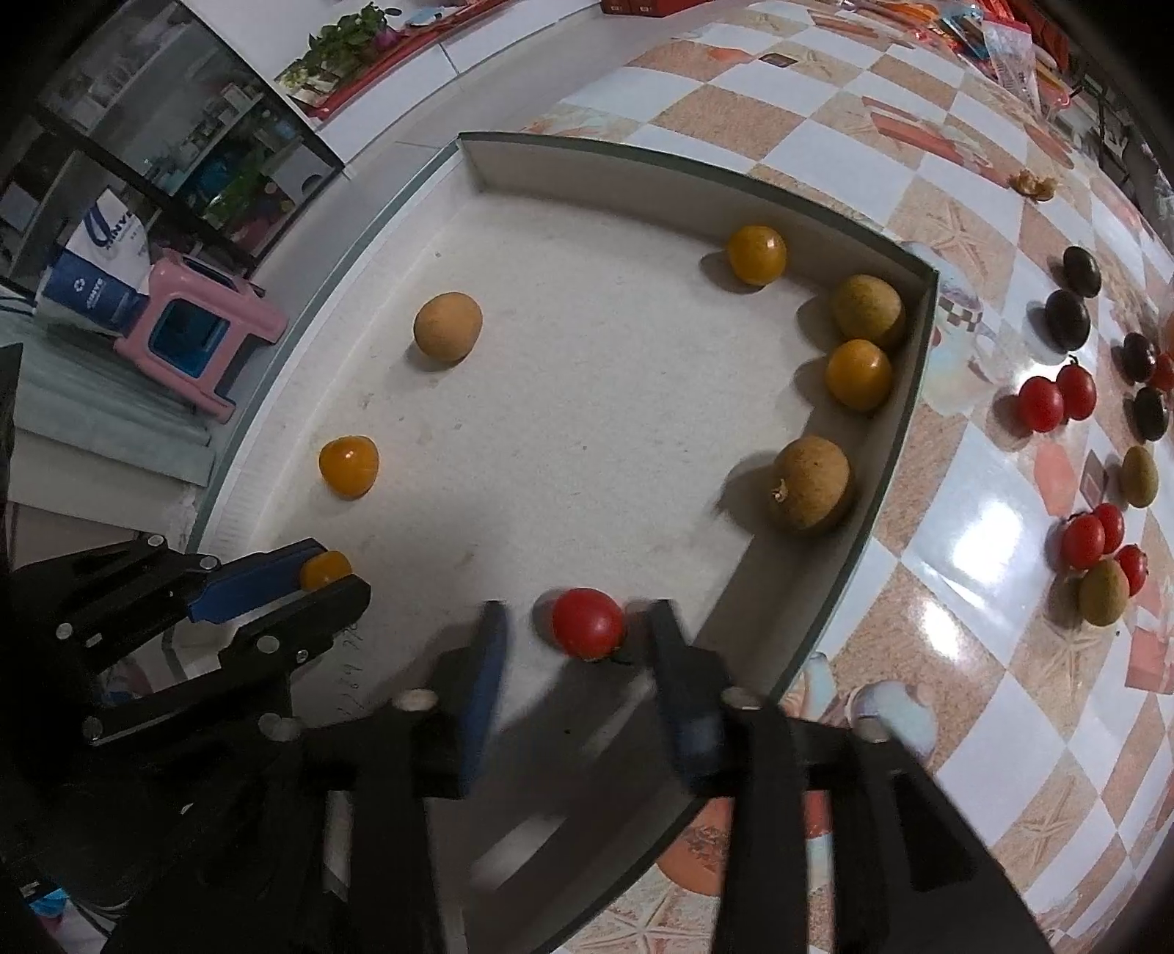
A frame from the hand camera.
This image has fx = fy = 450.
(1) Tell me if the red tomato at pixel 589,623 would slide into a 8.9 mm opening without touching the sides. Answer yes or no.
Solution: No.
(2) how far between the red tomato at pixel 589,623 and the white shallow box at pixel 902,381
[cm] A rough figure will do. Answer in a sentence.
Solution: The white shallow box at pixel 902,381 lies at a distance from the red tomato at pixel 589,623 of about 11 cm.
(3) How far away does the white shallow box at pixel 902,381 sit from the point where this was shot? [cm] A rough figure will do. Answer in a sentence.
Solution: From the viewpoint of this photo, the white shallow box at pixel 902,381 is 10 cm away.
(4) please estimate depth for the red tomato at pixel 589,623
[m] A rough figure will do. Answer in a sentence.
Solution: Measured from the camera, the red tomato at pixel 589,623 is 0.11 m away.
